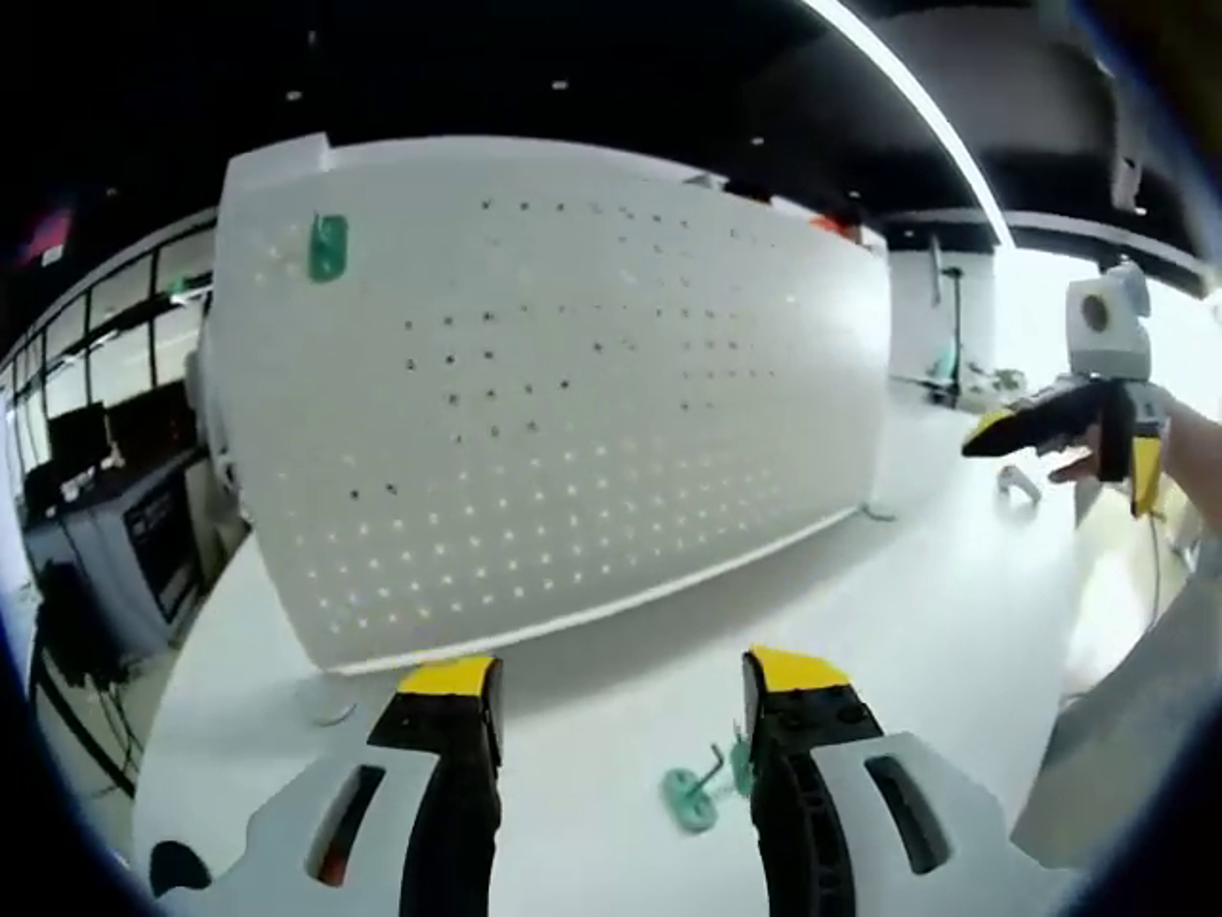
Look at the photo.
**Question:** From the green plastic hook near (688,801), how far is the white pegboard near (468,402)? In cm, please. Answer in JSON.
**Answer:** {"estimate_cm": 28}

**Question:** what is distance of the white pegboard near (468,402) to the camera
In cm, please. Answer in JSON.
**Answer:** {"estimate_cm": 25}

